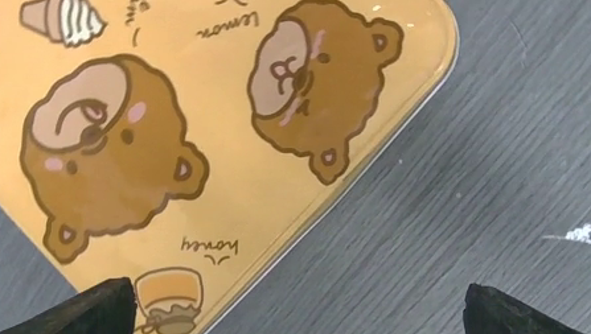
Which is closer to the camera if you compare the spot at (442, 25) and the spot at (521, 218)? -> The spot at (442, 25)
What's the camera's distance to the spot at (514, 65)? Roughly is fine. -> 244 mm
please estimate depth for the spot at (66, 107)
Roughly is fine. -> 240 mm
